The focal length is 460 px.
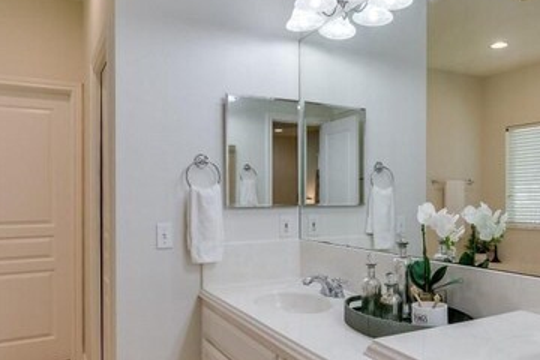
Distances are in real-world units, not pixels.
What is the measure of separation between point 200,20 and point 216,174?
0.72 metres

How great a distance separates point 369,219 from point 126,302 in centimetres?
111

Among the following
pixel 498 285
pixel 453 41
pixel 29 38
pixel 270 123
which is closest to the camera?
pixel 498 285

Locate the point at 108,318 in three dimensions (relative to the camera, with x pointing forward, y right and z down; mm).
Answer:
(2216, -762, 667)

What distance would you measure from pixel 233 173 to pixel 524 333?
4.83 feet

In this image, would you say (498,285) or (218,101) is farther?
(218,101)

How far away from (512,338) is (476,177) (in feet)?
1.96

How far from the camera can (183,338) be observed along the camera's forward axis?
2.09m

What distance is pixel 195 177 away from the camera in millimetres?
2141

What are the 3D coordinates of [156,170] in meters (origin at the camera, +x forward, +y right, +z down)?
(2.06, -0.49, -0.04)

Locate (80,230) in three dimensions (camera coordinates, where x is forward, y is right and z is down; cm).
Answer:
(345, -138, 38)

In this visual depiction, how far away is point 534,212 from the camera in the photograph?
1314 millimetres

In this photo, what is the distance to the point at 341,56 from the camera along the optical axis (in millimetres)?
2210

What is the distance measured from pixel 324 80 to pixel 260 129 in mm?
407

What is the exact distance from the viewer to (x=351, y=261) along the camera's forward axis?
1996mm

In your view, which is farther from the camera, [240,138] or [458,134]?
[240,138]

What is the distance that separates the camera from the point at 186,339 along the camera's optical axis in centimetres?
210

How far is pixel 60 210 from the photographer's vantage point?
11.4 feet

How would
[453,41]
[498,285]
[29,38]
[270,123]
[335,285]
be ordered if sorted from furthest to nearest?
[29,38], [270,123], [335,285], [453,41], [498,285]

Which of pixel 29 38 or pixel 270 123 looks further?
pixel 29 38

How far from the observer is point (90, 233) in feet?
9.38

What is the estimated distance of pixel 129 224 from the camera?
200 cm

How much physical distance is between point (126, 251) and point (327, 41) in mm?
1362
